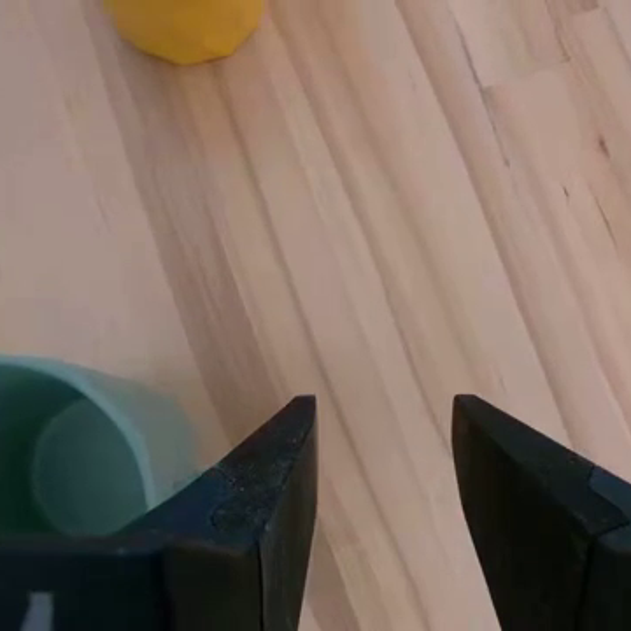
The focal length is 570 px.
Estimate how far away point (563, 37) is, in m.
0.273
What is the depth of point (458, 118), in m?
0.266
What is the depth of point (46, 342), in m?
0.246
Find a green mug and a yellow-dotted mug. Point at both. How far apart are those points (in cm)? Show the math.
Green mug: pixel (16, 446), depth ≈ 21.9 cm
Yellow-dotted mug: pixel (191, 32), depth ≈ 23.6 cm
Difference across the image ≈ 18.1 cm
Depth difference = 23.6 − 21.9 = 1.7 cm
Total distance = √(difference across the image² + depth difference²) = √(18.1² + 1.7²) = 18.2 cm
